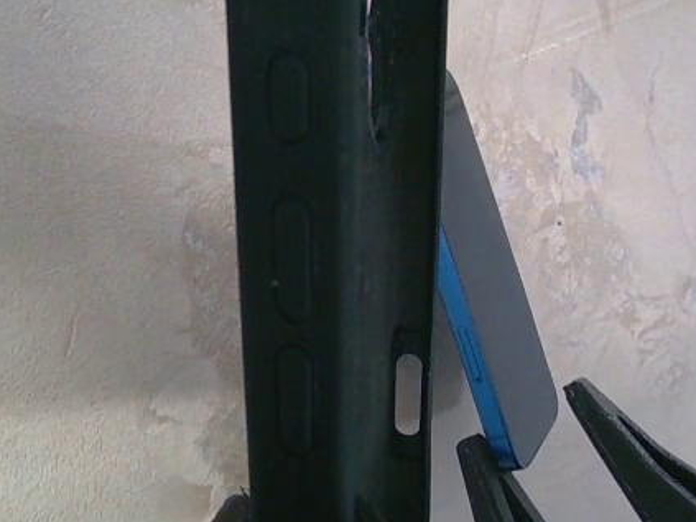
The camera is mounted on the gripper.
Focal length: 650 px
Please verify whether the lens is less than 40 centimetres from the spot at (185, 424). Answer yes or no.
Yes.
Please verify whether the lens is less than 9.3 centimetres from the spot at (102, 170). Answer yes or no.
No.
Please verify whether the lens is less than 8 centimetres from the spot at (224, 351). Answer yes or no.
No.
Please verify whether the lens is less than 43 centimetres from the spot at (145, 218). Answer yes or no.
Yes.
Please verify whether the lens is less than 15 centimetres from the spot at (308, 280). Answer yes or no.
Yes.
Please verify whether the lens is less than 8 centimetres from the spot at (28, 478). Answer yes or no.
No.
